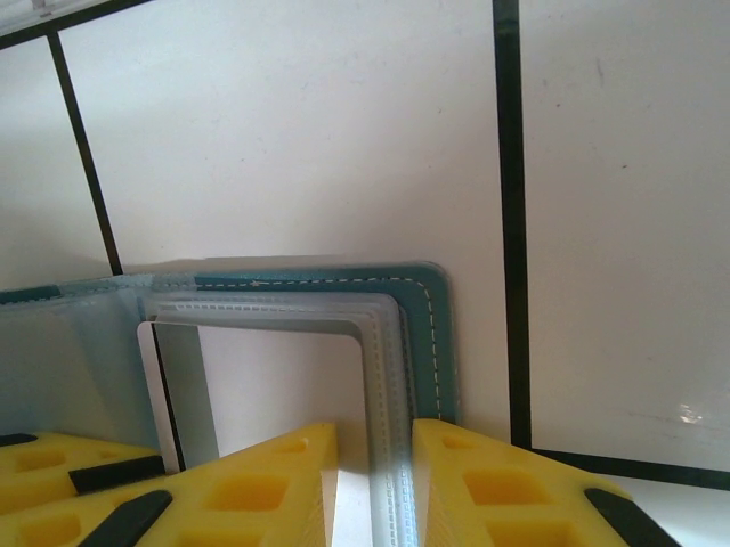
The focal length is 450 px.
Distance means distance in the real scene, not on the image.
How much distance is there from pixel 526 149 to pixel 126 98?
87 mm

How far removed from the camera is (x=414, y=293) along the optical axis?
87mm

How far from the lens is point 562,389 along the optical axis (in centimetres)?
8.4

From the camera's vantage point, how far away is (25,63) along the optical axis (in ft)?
0.356

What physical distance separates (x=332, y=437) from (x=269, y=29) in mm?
78

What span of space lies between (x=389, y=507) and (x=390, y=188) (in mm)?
68

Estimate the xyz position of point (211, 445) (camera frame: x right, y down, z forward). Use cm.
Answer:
(-3.7, 4.0, 10.7)

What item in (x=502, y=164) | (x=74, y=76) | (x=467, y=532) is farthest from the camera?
(x=74, y=76)

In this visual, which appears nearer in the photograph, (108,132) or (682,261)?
(682,261)

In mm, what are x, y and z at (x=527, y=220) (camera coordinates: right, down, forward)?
(28, -10, 77)

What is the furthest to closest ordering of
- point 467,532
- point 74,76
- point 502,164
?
point 74,76, point 502,164, point 467,532

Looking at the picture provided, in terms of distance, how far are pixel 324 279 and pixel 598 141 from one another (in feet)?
0.182

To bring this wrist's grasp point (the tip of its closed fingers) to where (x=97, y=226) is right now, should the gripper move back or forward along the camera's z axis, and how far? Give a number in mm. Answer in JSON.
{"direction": "forward", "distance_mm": 23}

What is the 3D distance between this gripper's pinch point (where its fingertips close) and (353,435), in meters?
0.005

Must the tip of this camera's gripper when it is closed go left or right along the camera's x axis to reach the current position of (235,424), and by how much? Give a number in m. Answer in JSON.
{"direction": "left", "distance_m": 0.032}

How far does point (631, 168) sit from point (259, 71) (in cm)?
6.9

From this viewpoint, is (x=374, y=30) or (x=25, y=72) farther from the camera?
(x=25, y=72)

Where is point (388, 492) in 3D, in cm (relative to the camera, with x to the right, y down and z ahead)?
(0.5, 4.6, 9.6)

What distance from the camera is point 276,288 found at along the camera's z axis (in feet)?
0.323

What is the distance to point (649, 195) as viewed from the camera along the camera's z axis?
0.229ft

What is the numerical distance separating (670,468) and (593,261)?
41 millimetres

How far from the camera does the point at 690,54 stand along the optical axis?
2.49 inches

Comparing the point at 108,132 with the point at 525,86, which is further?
the point at 108,132

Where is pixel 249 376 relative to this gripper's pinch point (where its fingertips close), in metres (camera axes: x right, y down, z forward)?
(-0.027, -0.013, 0.006)

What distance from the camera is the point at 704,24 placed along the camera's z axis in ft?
0.203

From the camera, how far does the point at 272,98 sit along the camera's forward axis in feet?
0.289

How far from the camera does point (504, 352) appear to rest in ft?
0.282
